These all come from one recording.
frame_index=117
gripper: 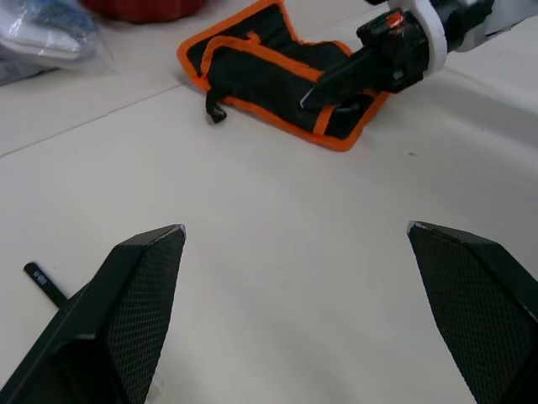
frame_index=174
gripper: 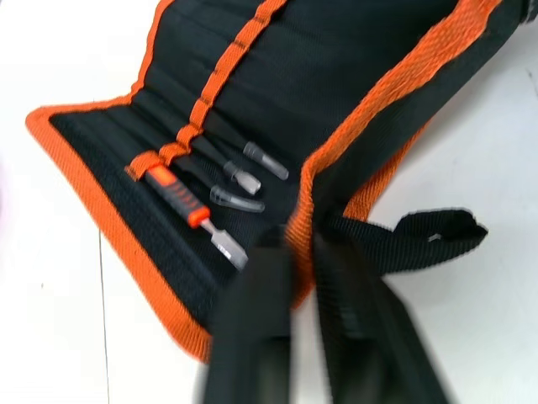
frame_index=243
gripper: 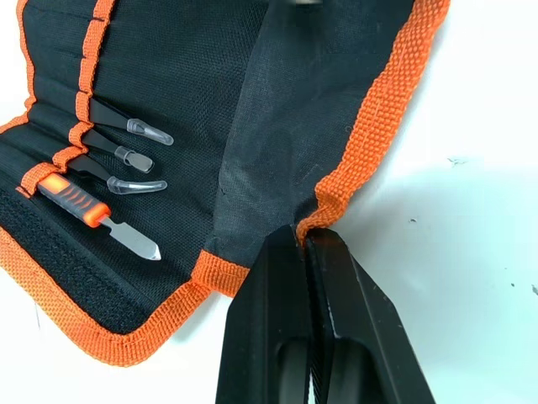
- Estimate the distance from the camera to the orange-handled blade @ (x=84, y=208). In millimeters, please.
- About 129mm
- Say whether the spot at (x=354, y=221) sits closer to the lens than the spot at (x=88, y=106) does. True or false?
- True
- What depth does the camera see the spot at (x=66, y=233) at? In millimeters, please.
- About 130mm
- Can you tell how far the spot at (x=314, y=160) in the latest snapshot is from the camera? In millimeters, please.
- About 93mm
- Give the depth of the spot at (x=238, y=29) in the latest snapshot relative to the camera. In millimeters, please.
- About 113mm
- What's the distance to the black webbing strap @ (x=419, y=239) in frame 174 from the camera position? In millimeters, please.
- About 97mm
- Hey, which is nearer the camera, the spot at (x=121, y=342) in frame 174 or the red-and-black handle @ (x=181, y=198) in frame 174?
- The red-and-black handle @ (x=181, y=198) in frame 174
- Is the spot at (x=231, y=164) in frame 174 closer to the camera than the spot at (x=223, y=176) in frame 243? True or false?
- False
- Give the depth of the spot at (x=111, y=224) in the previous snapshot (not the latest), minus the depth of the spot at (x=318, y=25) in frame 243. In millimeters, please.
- 51mm
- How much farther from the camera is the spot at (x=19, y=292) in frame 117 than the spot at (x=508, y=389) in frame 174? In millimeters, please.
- 107mm
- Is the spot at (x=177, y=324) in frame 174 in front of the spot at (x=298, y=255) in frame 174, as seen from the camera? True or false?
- False
